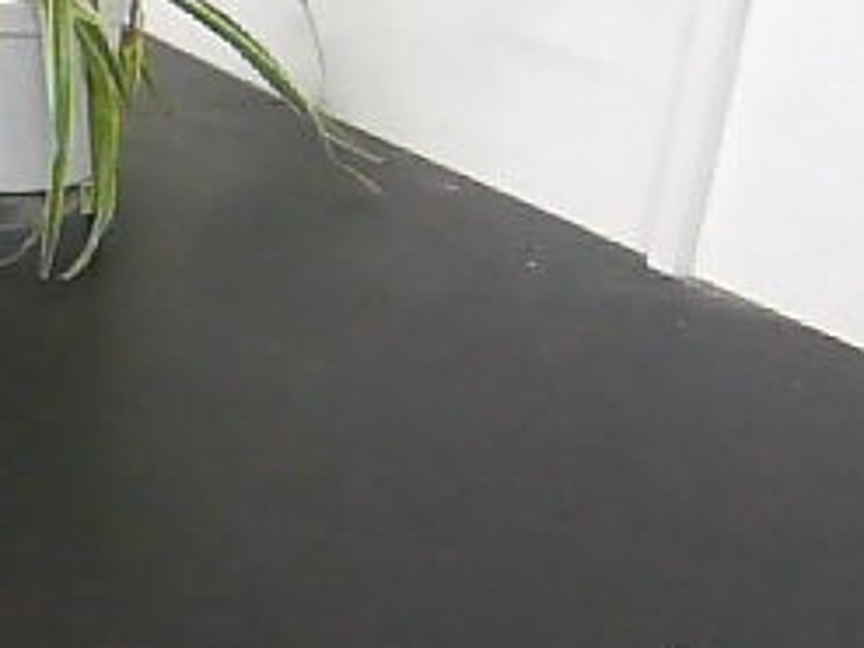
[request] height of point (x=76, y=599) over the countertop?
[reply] It's 0.0 in up.
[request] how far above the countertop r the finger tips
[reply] The drop is 10.9 in.
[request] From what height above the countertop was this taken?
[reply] The camera is at 14.2 in.
